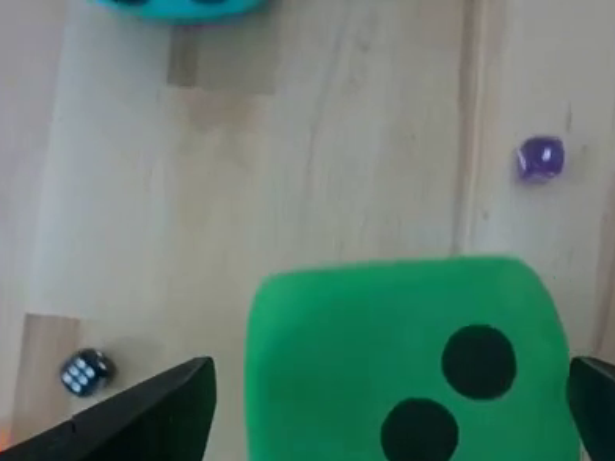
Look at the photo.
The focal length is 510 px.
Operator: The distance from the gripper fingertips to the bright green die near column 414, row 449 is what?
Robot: Approximately 1.7 cm.
